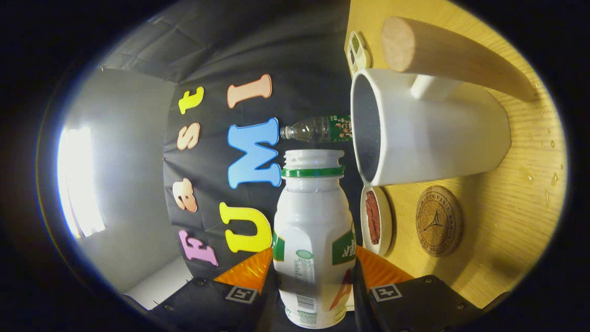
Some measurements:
distance from the spot at pixel (189, 167) to the spot at pixel (300, 251)? Answer in inches. Digits only.
42.8
Roughly how much farther back than the spot at pixel (338, 153) is the spot at pixel (430, 247)? Answer in inches. Digits only.
0.8
When you look at this photo, can you tell me which of the two, the spot at pixel (189, 167) or the spot at pixel (300, 251), is positioned farther away from the camera that took it?
spot at pixel (189, 167)
quick q: the spot at pixel (275, 116) under 53 inches from the cam? Yes or no?
Yes
the camera and the spot at pixel (242, 180) more than 60 inches apart? Yes or no?
No
How far is the spot at pixel (242, 180) located from the spot at pixel (338, 153)? Answer in inches. Digits only.
31.9
